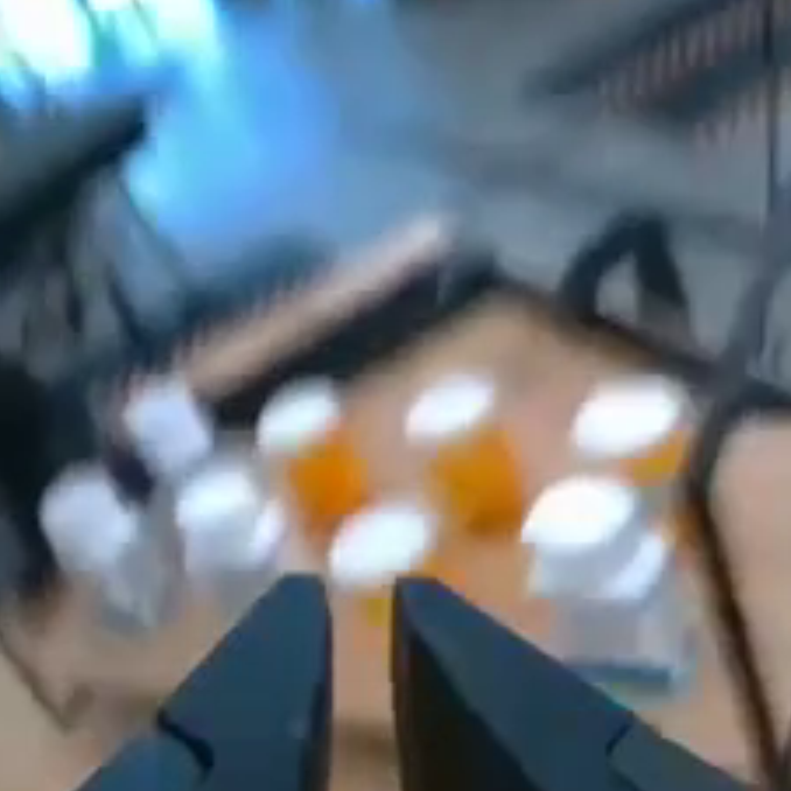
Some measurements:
- Does the white cap @ (631, 414) appear somewhere other than left of the photo's centre?
- yes
- If the two vertical halves of the frame changed places, would the bottle @ (600, 572) be found to the right of the centre line?
- no
- Tearing strips off a print of this image starting at its top, which of the white cap @ (631, 414) or the bottle @ (600, 572) is torn away first?
- the white cap
